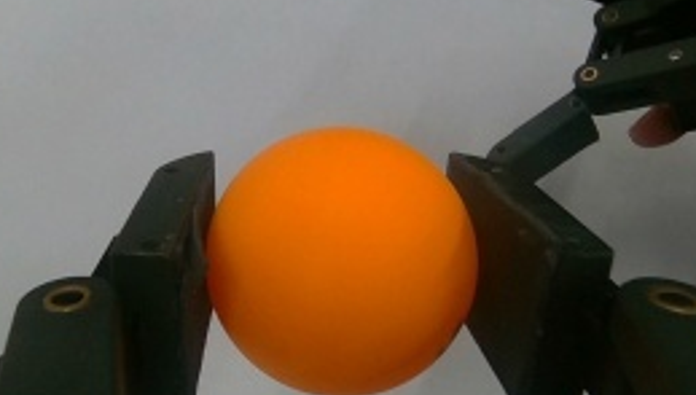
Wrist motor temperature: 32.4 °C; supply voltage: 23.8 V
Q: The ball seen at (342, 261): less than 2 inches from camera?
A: No
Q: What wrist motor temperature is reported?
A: 32.4 °C
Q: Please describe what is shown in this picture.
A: Two dark gripper jaws hold a smooth, round orange object against a plain, pale background, with part of another dark jointed mechanism and what appears to be a fingertip at the upper right.
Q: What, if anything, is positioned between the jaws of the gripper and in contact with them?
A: An orange ball.
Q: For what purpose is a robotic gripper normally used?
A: It is normally used to grasp, hold and move objects.
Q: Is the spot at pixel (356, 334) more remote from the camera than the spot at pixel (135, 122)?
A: No
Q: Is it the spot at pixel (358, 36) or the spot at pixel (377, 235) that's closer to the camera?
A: The spot at pixel (377, 235)
